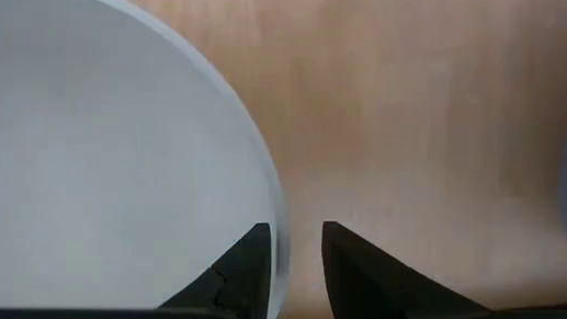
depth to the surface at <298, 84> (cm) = 16
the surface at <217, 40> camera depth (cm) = 15
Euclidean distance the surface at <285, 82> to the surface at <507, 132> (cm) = 10
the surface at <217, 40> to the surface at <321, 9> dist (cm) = 5
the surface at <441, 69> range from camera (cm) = 16
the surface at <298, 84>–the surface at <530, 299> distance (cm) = 16
